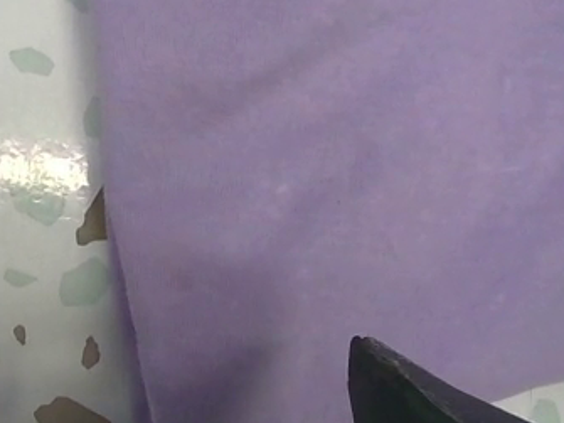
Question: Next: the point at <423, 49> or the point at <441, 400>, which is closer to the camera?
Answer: the point at <441, 400>

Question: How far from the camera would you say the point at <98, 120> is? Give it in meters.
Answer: about 0.180 m

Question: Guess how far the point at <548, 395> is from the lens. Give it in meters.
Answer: about 0.254 m

